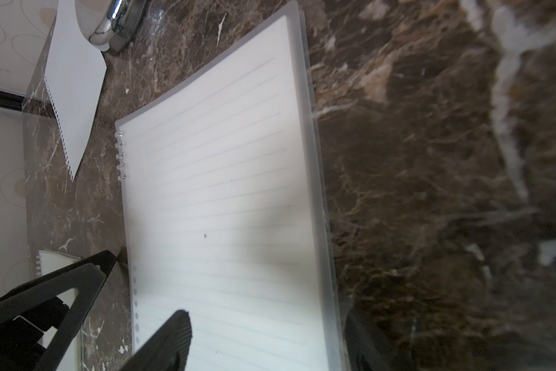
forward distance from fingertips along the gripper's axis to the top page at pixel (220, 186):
2.7 in
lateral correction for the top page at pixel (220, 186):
left
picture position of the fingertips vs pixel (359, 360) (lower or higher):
higher
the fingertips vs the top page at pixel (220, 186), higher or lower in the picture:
lower
